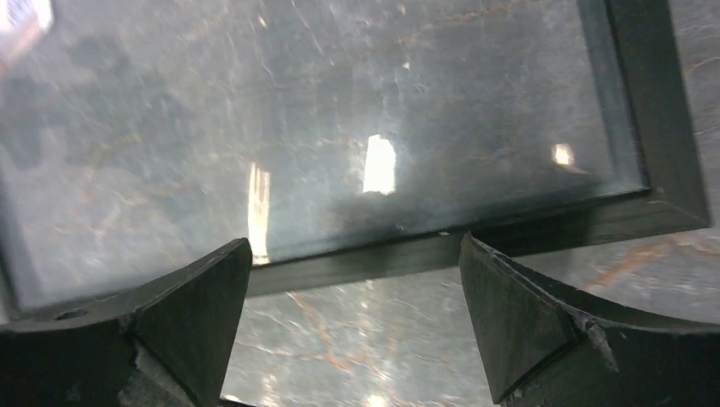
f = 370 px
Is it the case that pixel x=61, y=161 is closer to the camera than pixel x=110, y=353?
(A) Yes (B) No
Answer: B
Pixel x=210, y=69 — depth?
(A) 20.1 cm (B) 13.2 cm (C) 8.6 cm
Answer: A
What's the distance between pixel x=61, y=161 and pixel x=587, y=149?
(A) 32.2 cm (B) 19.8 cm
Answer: A
